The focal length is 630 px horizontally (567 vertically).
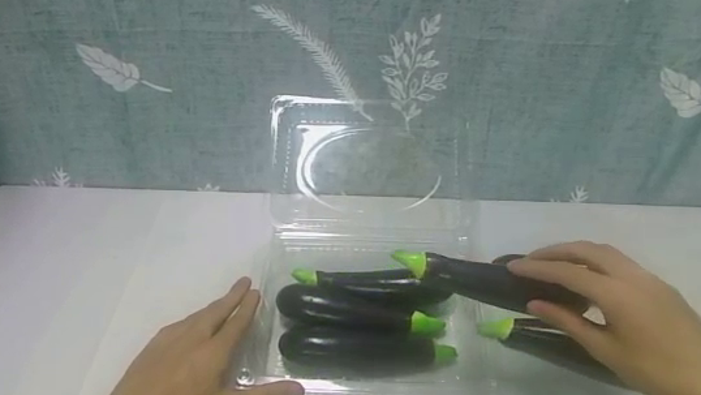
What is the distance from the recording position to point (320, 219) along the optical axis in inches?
29.14

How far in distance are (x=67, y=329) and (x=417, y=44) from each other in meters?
0.469

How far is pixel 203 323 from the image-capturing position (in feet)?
1.770

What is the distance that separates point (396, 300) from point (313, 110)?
0.248m

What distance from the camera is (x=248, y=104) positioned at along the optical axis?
698 millimetres

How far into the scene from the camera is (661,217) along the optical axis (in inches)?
30.27

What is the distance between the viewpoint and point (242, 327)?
0.546 meters

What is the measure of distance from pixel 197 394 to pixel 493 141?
1.423ft

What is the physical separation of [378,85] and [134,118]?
0.278m

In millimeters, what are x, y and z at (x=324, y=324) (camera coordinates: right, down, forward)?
(-25, 134, 616)

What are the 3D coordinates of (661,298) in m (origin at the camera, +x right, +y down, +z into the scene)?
(0.207, 0.074, 0.426)

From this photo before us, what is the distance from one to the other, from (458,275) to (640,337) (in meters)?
0.140

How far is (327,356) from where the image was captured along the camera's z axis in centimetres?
60.5

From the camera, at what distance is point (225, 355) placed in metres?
0.512

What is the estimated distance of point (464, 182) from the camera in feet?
2.430

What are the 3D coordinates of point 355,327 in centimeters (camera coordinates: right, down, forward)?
(0.5, 13.6, 61.6)

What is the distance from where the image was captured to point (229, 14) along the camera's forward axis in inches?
25.09
